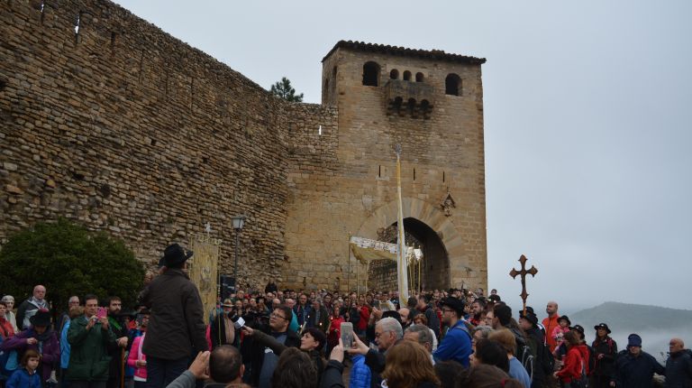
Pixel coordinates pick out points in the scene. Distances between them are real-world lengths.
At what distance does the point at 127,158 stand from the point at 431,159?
446 inches

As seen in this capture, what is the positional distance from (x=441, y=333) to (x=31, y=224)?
816 cm

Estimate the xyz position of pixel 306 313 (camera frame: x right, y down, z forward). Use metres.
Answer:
(-0.87, 2.65, 15.12)

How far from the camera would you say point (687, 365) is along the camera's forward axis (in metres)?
8.94

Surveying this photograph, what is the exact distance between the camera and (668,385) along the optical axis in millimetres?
9148

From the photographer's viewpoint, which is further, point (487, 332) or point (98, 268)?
point (98, 268)

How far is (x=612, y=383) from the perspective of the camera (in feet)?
34.2

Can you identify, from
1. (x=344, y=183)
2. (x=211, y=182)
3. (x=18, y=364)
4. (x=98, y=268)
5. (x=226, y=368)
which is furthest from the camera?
(x=344, y=183)

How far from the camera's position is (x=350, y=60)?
77.5 ft

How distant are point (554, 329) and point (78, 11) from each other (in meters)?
11.8

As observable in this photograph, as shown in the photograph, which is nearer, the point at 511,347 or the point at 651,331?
the point at 511,347

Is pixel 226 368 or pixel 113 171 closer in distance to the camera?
pixel 226 368

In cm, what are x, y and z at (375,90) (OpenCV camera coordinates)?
(102, -361, 2378)

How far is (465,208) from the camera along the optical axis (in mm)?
23703

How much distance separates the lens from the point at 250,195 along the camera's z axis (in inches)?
805

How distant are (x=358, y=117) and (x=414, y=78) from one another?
2.69 m

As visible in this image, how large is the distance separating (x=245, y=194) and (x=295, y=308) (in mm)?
5920

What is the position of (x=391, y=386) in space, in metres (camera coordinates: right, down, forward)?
(0.28, 1.16, 4.12)

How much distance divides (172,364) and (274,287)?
12.5m

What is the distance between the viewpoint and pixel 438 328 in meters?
11.2

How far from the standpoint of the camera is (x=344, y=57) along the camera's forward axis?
23578mm

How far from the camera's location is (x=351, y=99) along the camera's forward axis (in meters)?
23.4

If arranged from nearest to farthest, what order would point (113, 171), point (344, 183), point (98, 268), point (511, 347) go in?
point (511, 347) → point (98, 268) → point (113, 171) → point (344, 183)
